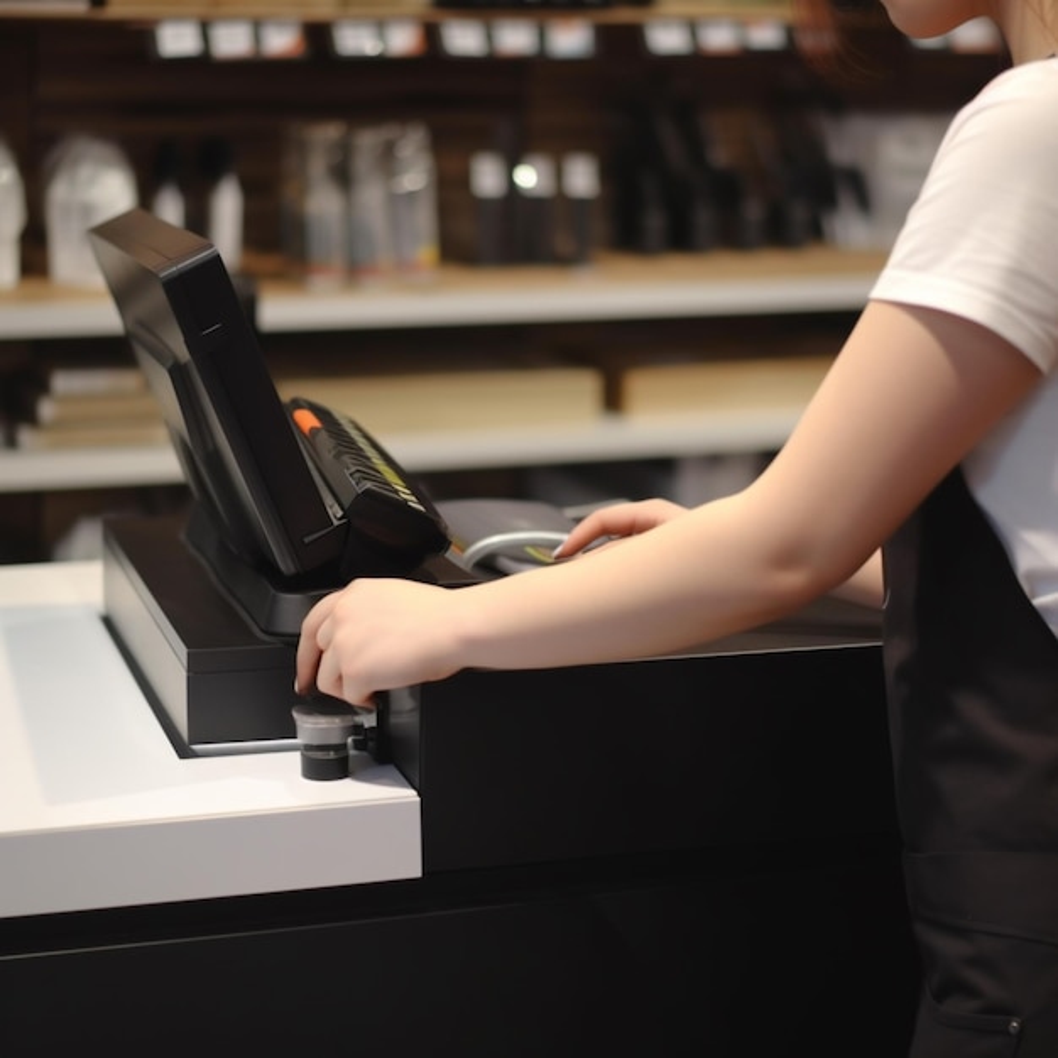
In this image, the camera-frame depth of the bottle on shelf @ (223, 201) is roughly 395 cm.
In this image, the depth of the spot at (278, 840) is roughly 179 cm.
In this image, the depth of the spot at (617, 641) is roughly 171 cm.
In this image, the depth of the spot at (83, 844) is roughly 175 cm.
